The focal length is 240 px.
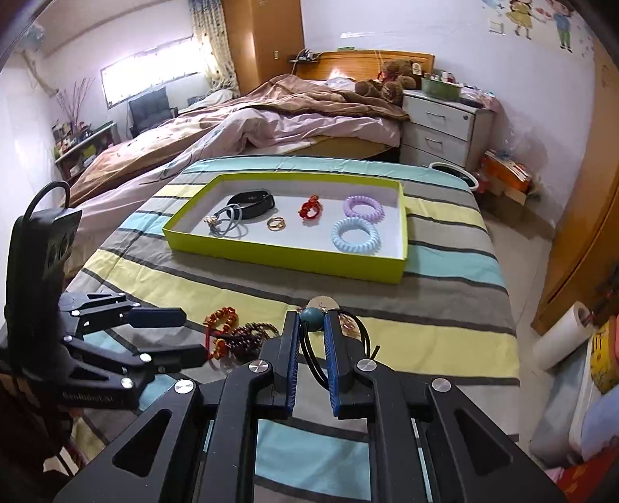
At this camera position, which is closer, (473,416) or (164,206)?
(473,416)

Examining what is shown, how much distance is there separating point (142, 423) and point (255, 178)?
352 mm

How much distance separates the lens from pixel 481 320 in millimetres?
176

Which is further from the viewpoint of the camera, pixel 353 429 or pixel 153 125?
pixel 153 125

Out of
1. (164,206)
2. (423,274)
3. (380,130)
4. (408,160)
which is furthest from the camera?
(408,160)

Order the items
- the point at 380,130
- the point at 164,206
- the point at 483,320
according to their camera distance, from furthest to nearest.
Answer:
the point at 380,130 → the point at 164,206 → the point at 483,320

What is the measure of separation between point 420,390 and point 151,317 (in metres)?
0.21

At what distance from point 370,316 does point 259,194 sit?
0.747ft

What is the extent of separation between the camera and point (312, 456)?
0.386 ft

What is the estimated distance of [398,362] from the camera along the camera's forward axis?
0.17 m

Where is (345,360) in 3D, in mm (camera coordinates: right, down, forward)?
(13, 39, 81)

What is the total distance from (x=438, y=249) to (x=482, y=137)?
3.873 ft

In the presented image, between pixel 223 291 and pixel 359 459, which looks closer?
pixel 359 459

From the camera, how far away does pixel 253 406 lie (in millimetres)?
62

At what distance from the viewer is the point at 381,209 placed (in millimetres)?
295

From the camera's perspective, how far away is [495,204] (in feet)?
3.43

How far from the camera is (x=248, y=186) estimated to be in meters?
0.36

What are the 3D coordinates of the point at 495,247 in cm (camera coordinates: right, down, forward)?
(90.7, -2.9, 93.1)

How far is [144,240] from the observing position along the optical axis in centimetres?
30.5

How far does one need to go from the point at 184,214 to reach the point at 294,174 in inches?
6.53

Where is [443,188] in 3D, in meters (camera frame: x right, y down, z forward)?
(0.218, -0.104, 0.343)

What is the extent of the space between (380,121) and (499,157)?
71.9 centimetres

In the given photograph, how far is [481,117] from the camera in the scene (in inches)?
31.83
